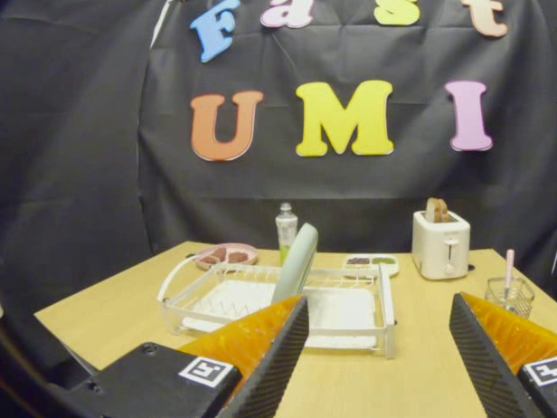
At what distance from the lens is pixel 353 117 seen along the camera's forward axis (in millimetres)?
979

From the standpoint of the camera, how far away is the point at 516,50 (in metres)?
0.690

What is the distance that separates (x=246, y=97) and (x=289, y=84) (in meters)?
0.185

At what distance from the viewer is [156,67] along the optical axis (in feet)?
3.868

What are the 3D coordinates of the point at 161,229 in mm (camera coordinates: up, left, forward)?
(-114, 554, 1263)

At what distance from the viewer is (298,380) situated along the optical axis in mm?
363

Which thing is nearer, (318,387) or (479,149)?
(318,387)

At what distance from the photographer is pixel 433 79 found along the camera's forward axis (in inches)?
33.91

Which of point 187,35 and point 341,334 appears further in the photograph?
point 187,35

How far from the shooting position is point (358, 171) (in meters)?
1.002

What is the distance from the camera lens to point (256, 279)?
0.753 m

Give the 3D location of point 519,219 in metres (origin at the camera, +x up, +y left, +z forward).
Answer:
(-0.067, -0.873, 0.808)

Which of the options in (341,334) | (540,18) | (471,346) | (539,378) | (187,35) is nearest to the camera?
(539,378)

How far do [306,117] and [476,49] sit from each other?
75.7 cm

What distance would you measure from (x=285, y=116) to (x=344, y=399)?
1018 millimetres

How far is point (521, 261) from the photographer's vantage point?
825 millimetres

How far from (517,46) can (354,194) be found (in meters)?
0.992

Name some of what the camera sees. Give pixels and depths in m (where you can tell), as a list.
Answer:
- small wire basket (510, 295)
- white toaster (440, 243): 0.627 m
- pale green plate (296, 264)
- white tray (371, 262)
- white wire dish rack (357, 316)
- small bottle (286, 229): 0.837 m
